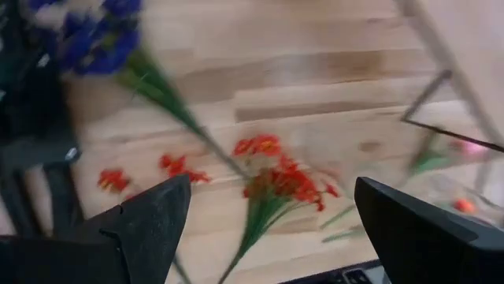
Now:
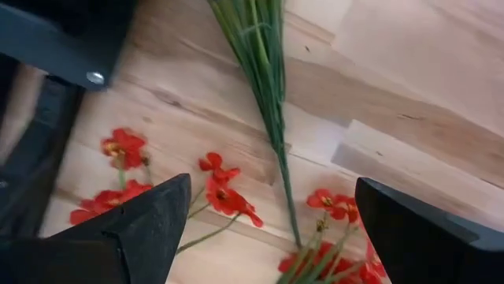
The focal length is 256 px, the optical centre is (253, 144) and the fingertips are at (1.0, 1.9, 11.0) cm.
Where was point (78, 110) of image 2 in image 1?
[72, 176]
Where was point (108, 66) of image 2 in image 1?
[73, 142]
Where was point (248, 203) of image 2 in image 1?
[200, 171]
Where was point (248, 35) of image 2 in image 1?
[143, 80]
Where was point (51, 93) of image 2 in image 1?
[52, 175]
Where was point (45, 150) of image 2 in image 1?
[68, 209]
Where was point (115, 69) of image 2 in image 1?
[78, 141]
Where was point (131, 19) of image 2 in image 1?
[66, 108]
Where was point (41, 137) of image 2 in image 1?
[62, 202]
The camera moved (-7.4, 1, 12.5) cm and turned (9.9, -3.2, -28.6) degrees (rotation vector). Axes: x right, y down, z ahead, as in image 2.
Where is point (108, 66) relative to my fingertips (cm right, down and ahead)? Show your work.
Match in image 1: (73, 142)
Lens distortion: small
Corrected for the turn = (73, 142) rotated by (-9.9, 3.2, 28.6) degrees = (107, 105)
Disparity in y = 105 - 66 = 39 px
Pixels from centre = 105 - 144 = -39 px
Depth = (focal length * move down - pixels from centre * move ahead) / disparity = (256 * 1 - (-39) * 12.5) / 39 = (256 - (-487.5)) / 39 = 743.5 / 39 = 19.1 cm
Right of the camera ≈ -11.0 cm
Down from the camera ≈ -5.8 cm
From the fingertips = (right, down, depth) - fingertips = (-11.0, -5.8, 19.1) - (1.0, 1.9, 11.0) = (-12.0, -7.7, 8.1) cm
Between the fingers? no
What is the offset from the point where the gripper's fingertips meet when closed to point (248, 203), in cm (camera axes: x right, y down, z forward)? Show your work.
Match in image 1: (200, 171)
Lens distortion: small
Corrected for the turn = (200, 171) rotated by (-9.9, 3.2, 28.6) degrees = (196, 189)
Disparity in x = 196 - 248 = -52 px
Pixels from centre = 196 - 253 = -57 px
Depth = (focal length * move right - pixels from centre * move ahead) / disparity = (256 * (-7.4) - (-57) * 12.5) / (-52) = (-1894.4 - (-712.5)) / (-52) = -1181.9 / (-52) = 22.7 cm
Right of the camera = (x - centre x) * depth / focal length = (248 - 253) * 22.7 / 256 = -0.4 cm
Down from the camera = (y - centre y) * depth / focal length = (203 - 144) * 22.7 / 256 = 5.2 cm
From the fingertips = (right, down, depth) - fingertips = (-0.4, 5.2, 22.7) - (1.0, 1.9, 11.0) = (-1.4, 3.3, 11.7) cm
Between the fingers? no
